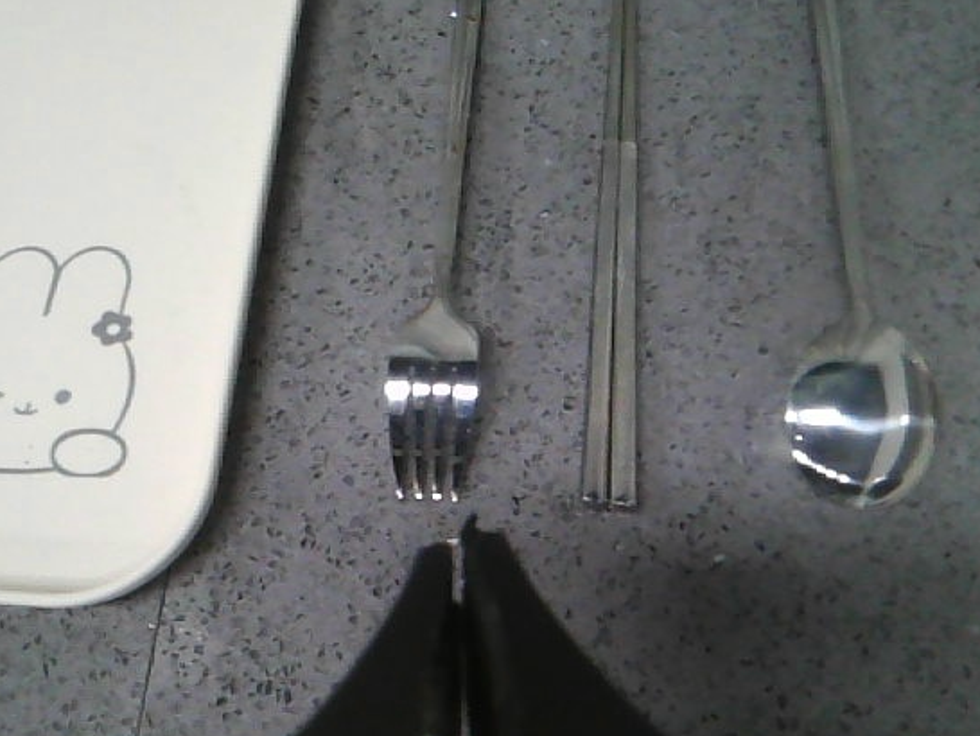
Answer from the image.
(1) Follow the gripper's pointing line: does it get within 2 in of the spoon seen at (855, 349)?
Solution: No
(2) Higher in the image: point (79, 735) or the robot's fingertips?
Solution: The robot's fingertips
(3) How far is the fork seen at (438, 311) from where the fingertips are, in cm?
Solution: 12.9 cm
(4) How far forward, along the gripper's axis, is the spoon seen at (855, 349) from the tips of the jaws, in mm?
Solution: 128 mm
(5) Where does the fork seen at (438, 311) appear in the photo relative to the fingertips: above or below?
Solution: Above
